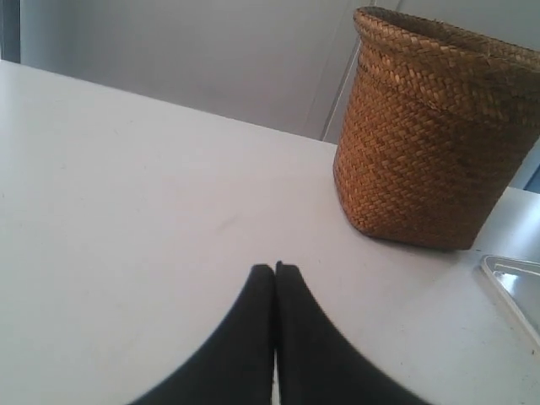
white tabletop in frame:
Yes
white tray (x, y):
(514, 283)
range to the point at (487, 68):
355 mm
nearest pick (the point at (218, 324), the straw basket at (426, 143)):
The point at (218, 324)
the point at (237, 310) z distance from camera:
90 mm
